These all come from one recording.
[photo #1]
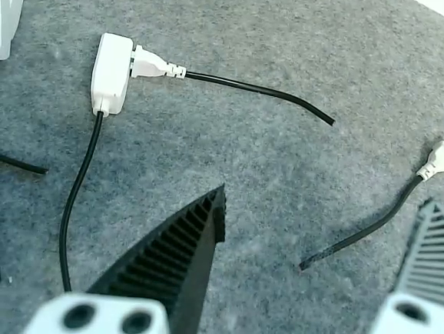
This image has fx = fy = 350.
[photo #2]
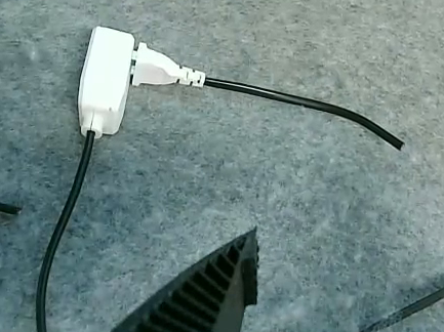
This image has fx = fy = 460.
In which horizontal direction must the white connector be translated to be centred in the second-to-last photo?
Right
